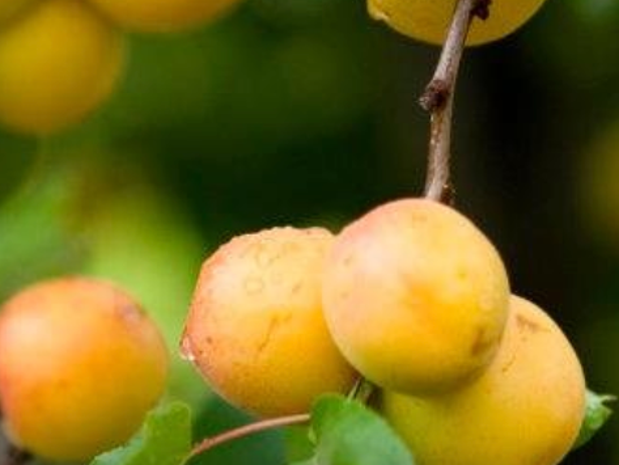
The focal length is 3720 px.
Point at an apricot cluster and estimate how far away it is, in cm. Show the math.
Pixel: (390, 333)
Opposite edges: (198, 282), (583, 388)
Span in pixels = √((583 − 198)² + (388 − 282)²) = 399 px
Physical span ≈ 7.3 cm
Depth = focal length × physical span / span in pixels = 3720 × 7.3 / 399 = 68.1 cm
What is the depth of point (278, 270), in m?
0.69
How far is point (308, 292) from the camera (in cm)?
68.6
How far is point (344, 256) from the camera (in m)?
0.67
